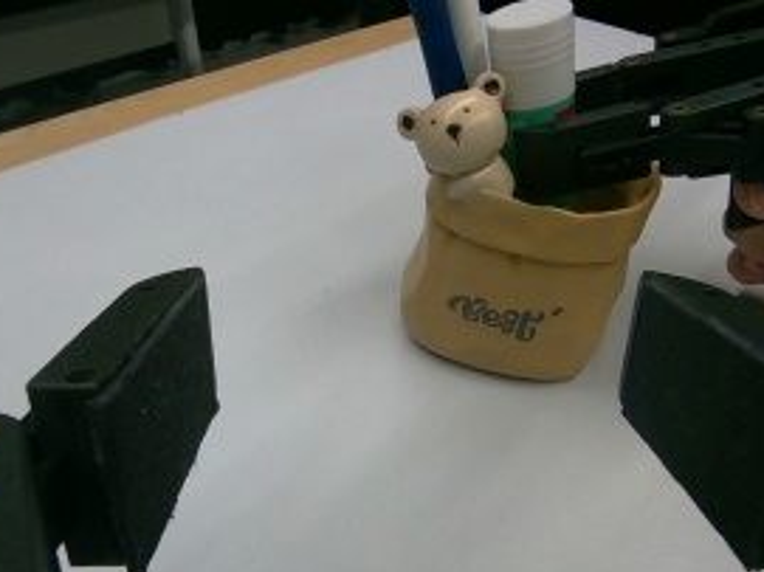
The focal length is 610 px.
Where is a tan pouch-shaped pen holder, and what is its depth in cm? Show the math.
Position in the image: (517, 266)
Opposite edges: (425, 230), (620, 286)
Apparent size = sqrt((620 - 425)^2 + (286 - 230)^2) = 203 px
True size: about 7.1 cm
Depth = focal length * true size / apparent size = 610 * 7.1 / 203 = 21.3 cm
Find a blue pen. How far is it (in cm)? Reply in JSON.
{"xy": [438, 38], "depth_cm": 19.4}
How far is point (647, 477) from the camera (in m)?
0.21
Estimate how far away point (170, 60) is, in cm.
204.2
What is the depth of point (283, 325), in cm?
26.3
